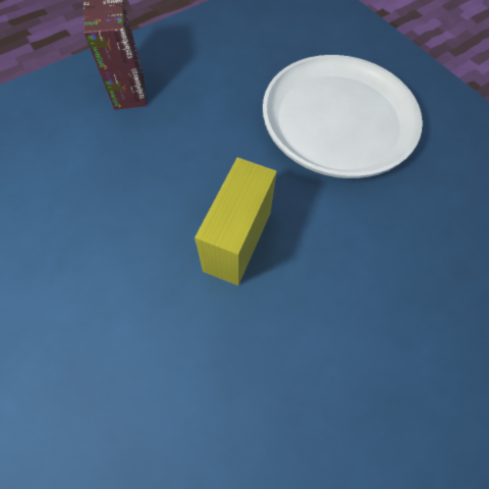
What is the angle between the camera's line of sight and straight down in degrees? 25°
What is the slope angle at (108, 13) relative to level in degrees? 0°
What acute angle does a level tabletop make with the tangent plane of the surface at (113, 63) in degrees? 90°
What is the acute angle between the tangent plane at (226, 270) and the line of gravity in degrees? 0°
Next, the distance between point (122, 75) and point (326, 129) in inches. 9.8 inches
